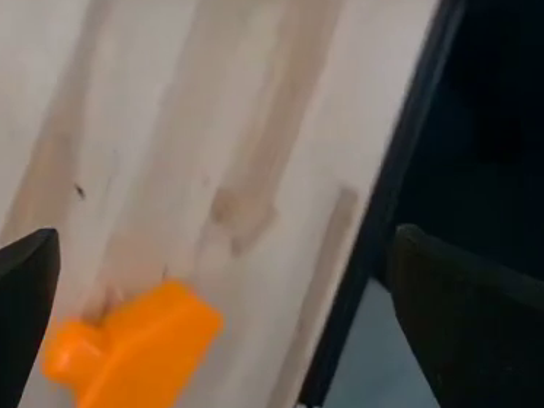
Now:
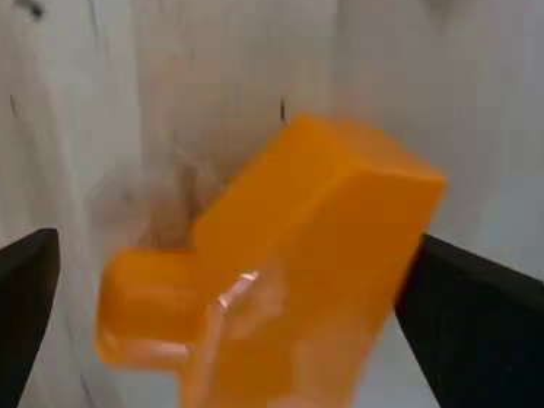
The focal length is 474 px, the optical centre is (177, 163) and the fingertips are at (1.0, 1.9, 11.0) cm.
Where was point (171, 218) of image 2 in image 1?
[94, 312]
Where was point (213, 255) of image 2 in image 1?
[112, 334]
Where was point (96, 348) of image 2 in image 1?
[44, 370]
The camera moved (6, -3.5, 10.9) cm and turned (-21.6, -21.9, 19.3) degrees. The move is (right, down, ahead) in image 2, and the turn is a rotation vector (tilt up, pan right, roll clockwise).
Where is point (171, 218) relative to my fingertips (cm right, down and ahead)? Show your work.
Match in image 1: (94, 312)
Lens distortion: small
Without the rotation = (94, 312) rotated by (21.6, 21.9, -19.3) degrees = (299, 119)
Shift in x = 299 - 171 = 128 px
Pixels from centre = 299 - 177 = 122 px
Depth = (focal length * move right - pixels from centre * move ahead) / shift = (474 * 6 - 122 * 10.9) / 128 = (2844 - 1329.8) / 128 = 1514.2 / 128 = 11.8 cm
Right of the camera = (x - centre x) * depth / focal length = (171 - 177) * 11.8 / 474 = -0.1 cm
Down from the camera = (y - centre y) * depth / focal length = (218 - 163) * 11.8 / 474 = 1.4 cm
From the fingertips = (right, down, depth) - fingertips = (-0.1, 1.4, 11.8) - (1.0, 1.9, 11.0) = (-1.1, -0.5, 0.8) cm
Between the fingers? maybe
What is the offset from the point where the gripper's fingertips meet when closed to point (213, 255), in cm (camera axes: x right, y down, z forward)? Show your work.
Match in image 1: (112, 334)
Lens distortion: small
Without the rotation = (112, 334) rotated by (21.6, 21.9, -19.3) degrees = (323, 133)
Shift in y = 133 - 255 = -122 px
Pixels from centre = 133 - 163 = -30 px
Depth = (focal length * move down - pixels from centre * move ahead) / shift = (474 * (-3.5) - (-30) * 10.9) / (-122) = (-1659 - (-327)) / (-122) = -1332 / (-122) = 10.9 cm
Right of the camera = (x - centre x) * depth / focal length = (213 - 177) * 10.9 / 474 = 0.8 cm
Down from the camera = (y - centre y) * depth / focal length = (255 - 163) * 10.9 / 474 = 2.1 cm
From the fingertips = (right, down, depth) - fingertips = (0.8, 2.1, 10.9) - (1.0, 1.9, 11.0) = (-0.2, 0.2, -0.1) cm
Between the fingers? yes
